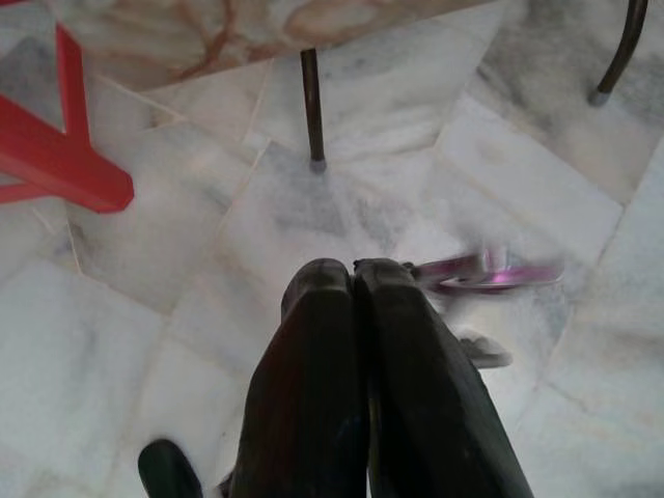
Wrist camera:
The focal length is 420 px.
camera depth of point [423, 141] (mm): 702
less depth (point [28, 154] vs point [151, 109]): point [28, 154]
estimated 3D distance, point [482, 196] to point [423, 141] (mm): 134
